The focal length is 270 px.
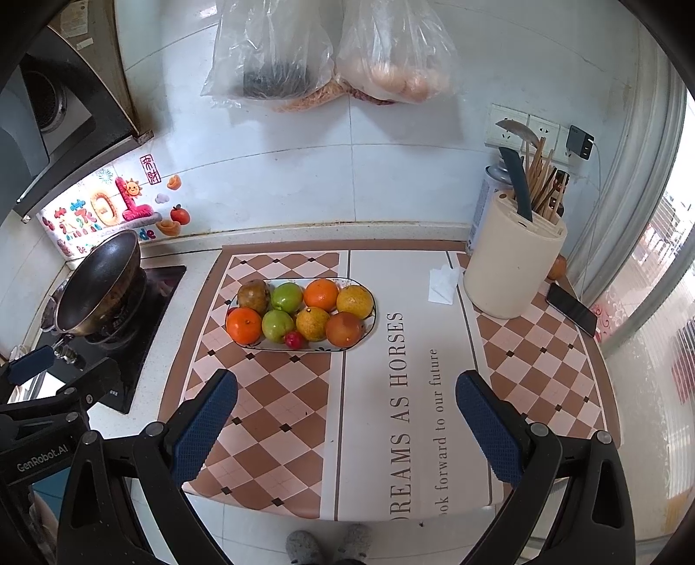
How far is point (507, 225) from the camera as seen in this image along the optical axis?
0.345 meters

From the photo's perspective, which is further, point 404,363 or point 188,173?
point 188,173

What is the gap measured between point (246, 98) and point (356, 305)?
1.191 ft

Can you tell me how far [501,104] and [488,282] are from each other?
350mm

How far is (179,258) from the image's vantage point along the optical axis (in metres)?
0.638

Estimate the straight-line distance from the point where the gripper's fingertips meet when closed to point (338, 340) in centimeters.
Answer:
26.7

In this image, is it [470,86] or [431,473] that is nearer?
[431,473]

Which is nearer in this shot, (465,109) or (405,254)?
(465,109)

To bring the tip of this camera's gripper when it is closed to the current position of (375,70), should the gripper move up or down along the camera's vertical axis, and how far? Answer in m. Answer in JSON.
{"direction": "up", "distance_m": 0.339}

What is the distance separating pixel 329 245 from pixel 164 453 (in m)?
0.581

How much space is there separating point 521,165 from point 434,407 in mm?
392

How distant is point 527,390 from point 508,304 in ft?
0.528

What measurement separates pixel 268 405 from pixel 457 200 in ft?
1.812

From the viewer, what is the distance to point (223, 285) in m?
0.560

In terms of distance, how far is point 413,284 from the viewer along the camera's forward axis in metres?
0.531

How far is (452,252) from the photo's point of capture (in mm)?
585

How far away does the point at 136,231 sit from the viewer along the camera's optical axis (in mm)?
598

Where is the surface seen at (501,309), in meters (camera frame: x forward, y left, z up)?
(0.441, -0.292, -0.027)

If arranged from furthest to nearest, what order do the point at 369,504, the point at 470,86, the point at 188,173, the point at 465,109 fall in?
the point at 188,173
the point at 465,109
the point at 470,86
the point at 369,504

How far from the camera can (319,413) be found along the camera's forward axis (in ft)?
1.242

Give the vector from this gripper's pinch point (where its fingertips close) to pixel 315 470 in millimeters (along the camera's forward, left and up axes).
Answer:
(192, 45, -213)

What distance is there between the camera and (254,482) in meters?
0.308

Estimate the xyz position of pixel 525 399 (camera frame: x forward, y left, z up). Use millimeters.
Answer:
(355, -305, -177)

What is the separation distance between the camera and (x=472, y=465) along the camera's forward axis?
0.304 meters

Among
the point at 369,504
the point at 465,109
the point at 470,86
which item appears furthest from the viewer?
the point at 465,109

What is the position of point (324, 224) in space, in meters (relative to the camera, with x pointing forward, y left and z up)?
(0.599, 0.048, 0.163)

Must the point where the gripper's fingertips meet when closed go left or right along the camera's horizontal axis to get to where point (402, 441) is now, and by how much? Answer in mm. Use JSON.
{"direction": "right", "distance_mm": 82}
